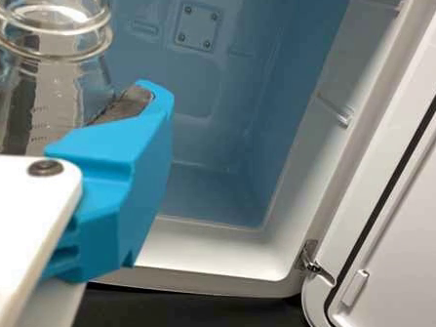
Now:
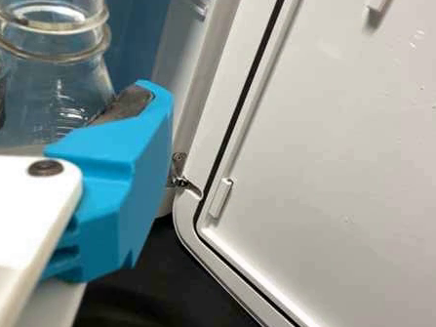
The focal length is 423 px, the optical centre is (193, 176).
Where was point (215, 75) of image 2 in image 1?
[353, 173]
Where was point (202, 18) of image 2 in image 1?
[344, 126]
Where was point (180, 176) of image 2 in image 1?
[313, 261]
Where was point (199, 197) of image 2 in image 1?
[332, 284]
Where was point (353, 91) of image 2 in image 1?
out of view
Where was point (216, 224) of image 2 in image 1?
[348, 313]
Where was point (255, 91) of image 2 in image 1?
[397, 192]
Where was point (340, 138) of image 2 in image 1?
out of view
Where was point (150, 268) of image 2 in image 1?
out of view
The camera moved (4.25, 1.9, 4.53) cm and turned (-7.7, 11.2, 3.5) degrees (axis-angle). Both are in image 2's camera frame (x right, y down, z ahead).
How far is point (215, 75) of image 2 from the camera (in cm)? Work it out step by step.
Same point in image 1: (353, 173)
Lens distortion: small
Corrected for the turn = (353, 173) rotated by (7.7, -11.2, -3.5) degrees = (263, 110)
Parallax in x = 263 − 215 = 48 px
Pixels from centre = 263 − 193 = 70 px
Depth = (focal length × move right − pixels from centre × move ahead) ÷ parallax = (423 × 4.25 − 70 × 4.53) ÷ 48 = (1797.75 − 317.1) ÷ 48 = 1480.65 ÷ 48 = 30.8 cm
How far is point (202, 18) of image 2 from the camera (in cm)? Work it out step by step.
Same point in image 1: (344, 126)
Lens distortion: small
Corrected for the turn = (344, 126) rotated by (7.7, -11.2, -3.5) degrees = (253, 64)
Parallax in x = 253 − 202 = 51 px
Pixels from centre = 253 − 193 = 60 px
Depth = (focal length × move right − pixels from centre × move ahead) ÷ parallax = (423 × 4.25 − 60 × 4.53) ÷ 51 = (1797.75 − 271.8) ÷ 51 = 1525.95 ÷ 51 = 29.9 cm
